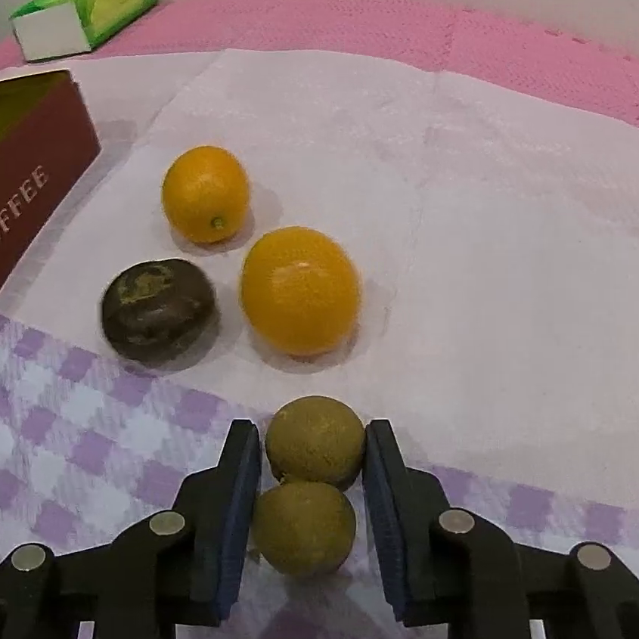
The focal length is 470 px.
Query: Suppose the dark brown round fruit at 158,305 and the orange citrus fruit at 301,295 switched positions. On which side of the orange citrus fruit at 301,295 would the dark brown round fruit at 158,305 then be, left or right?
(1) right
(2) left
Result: 1
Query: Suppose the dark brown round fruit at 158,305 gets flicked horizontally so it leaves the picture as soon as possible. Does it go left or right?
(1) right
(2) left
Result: 2
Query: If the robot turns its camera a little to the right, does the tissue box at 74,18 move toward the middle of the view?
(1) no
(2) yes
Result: 1
